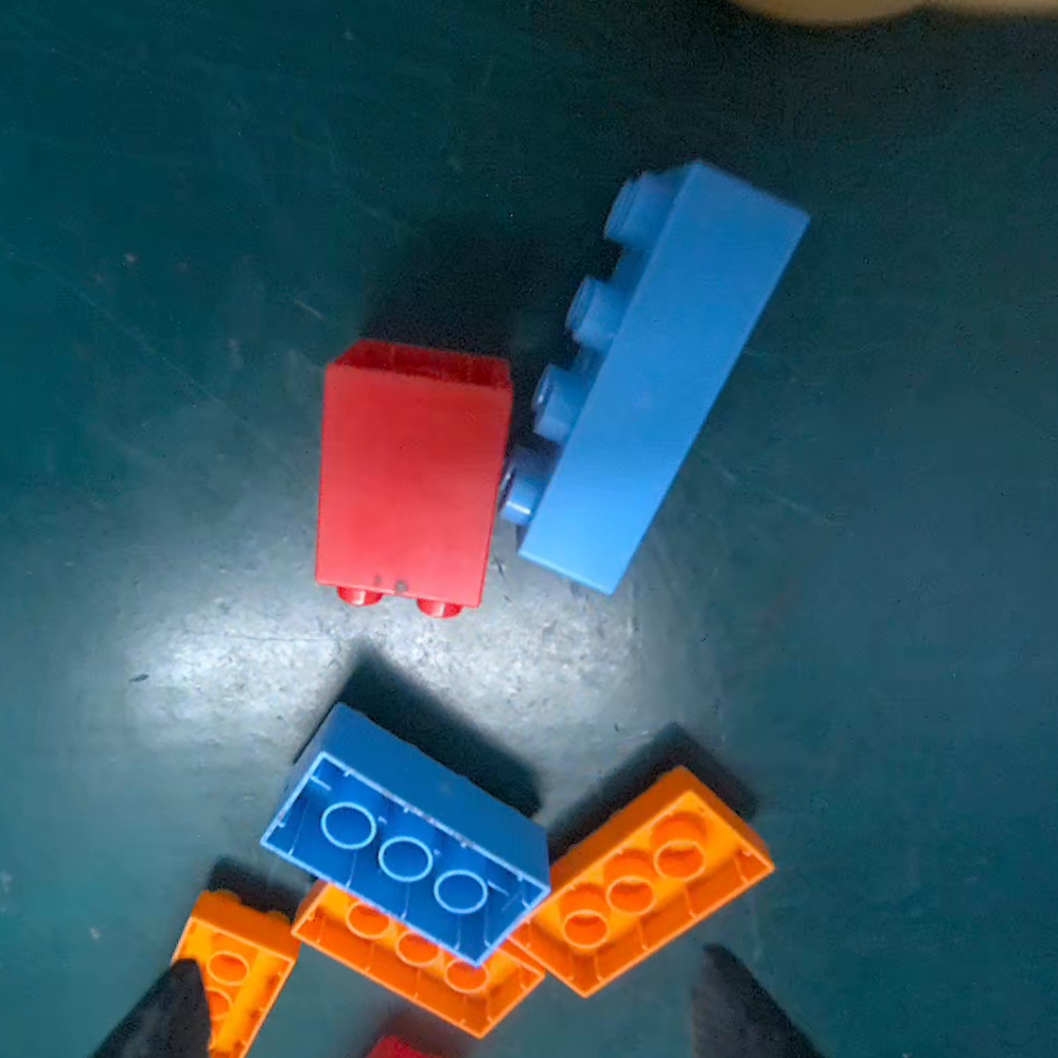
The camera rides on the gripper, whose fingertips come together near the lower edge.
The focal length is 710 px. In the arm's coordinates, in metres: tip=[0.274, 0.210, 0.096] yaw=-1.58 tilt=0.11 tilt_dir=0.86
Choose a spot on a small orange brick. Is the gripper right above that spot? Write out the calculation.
Small orange brick: at (242, 947)
Spot straight below the gripper: (459, 682)
Error right in the image ~ -0.058 m
Error up in the image ~ -0.075 m
Image right, in the arm's axes = (cos(yaw), sin(yaw)) = (cos(-1.58), sin(-1.58)) = (-0.009, -1.000)
Image up, in the arm's axes = (-sin(yaw), cos(yaw)) = (1.000, -0.009)
Move = error right * image right + error up * image up = -0.058 * (-0.009, -1.000) + (-0.075) * (1.000, -0.009) = (-0.074, 0.059) m
Goal = tip + move = (0.274, 0.210) + (-0.074, 0.059) = (0.200, 0.269) m
Length of the move = sqrt((-0.074)**2 + 0.059**2) = 0.095 m
Lined up (within 0.02 m)? 0.095 >= 0.02, so no
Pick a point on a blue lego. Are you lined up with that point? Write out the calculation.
Blue lego: at (658, 324)
Spot straight below the gripper: (459, 682)
Error right in the image ~ 0.031 m
Error up in the image ~ 0.079 m
Image right, in the arm's axes = (cos(yaw), sin(yaw)) = (cos(-1.58), sin(-1.58)) = (-0.009, -1.000)
Image up, in the arm's axes = (-sin(yaw), cos(yaw)) = (1.000, -0.009)
Move = error right * image right + error up * image up = 0.031 * (-0.009, -1.000) + 0.079 * (1.000, -0.009) = (0.079, -0.032) m
Goal = tip + move = (0.274, 0.210) + (0.079, -0.032) = (0.353, 0.178) m
Length of the move = sqrt(0.079**2 + (-0.032)**2) = 0.085 m
Lined up (within 0.02 m)? 0.085 >= 0.02, so no
